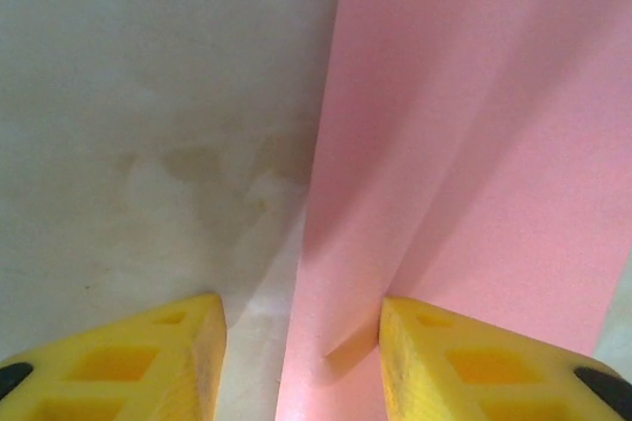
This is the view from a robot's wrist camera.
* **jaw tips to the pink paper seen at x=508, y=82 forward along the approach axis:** 1 inch.
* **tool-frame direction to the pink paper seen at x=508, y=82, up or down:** You'd move up.
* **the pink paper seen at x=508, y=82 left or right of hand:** Right.
